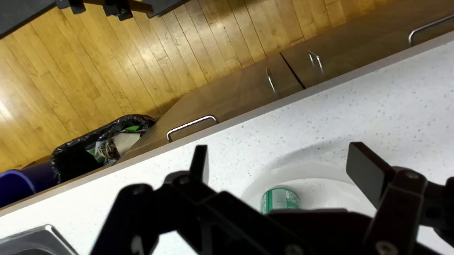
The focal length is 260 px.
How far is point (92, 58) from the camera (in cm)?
119.7
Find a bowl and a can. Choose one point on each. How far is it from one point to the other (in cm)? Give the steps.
Bowl: pixel (315, 171), depth ≈ 35.4 cm
Can: pixel (280, 199), depth ≈ 34.8 cm
Offset in the image plane ≈ 6.2 cm
Depth offset = 35.4 - 34.8 = 0.6 cm
Distance = √(offset in the image plane² + depth offset²) = √(6.2² + 0.6²) = 6.2 cm
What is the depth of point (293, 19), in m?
1.075
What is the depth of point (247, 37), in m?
1.112
